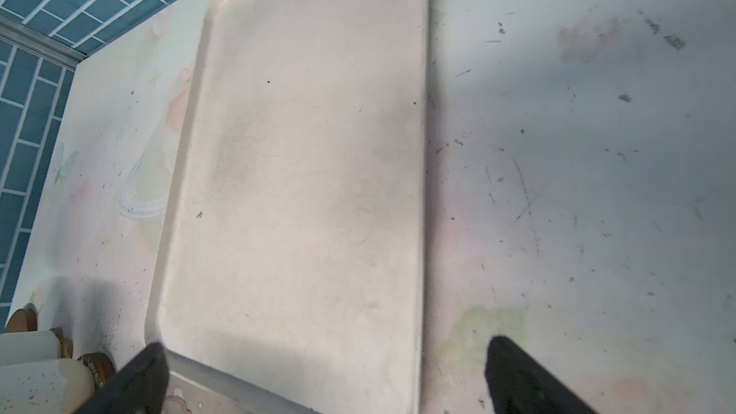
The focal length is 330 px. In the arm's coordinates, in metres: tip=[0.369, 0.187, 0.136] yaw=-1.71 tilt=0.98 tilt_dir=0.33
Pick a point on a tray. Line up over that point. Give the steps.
Tray: at (284, 312)
Spot straight below the gripper: (436, 329)
Error right in the picture ≈ -0.111 m
Error up in the picture ≈ 0.008 m
Picture right, in the arm's axes = (cos(yaw), sin(yaw)) = (cos(-1.71), sin(-1.71)) = (-0.139, -0.990)
Picture up, in the arm's axes = (-sin(yaw), cos(yaw)) = (0.990, -0.139)
Move = error right × picture right + error up × picture up = -0.111 × (-0.139, -0.990) + 0.008 × (0.990, -0.139) = (0.023, 0.109) m
Target = tip + move = (0.369, 0.187) + (0.023, 0.109) = (0.392, 0.296) m
Distance to move = √(0.023² + 0.109²) = 0.111 m
Lined up already (within 0.02 m)? 0.111 ≥ 0.02, so no
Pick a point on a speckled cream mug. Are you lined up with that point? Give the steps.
Speckled cream mug: at (7, 405)
Spot straight below the gripper: (436, 329)
Error right in the picture ≈ -0.346 m
Error up in the picture ≈ -0.062 m
Picture right, in the arm's axes = (cos(yaw), sin(yaw)) = (cos(-1.71), sin(-1.71)) = (-0.139, -0.990)
Picture up, in the arm's axes = (-sin(yaw), cos(yaw)) = (0.990, -0.139)
Move = error right × picture right + error up × picture up = -0.346 × (-0.139, -0.990) + (-0.062) × (0.990, -0.139) = (-0.013, 0.351) m
Target = tip + move = (0.369, 0.187) + (-0.013, 0.351) = (0.356, 0.538) m
Distance to move = √((-0.013)² + 0.351²) = 0.351 m
Lined up (within 0.02 m)? 0.351 ≥ 0.02, so no
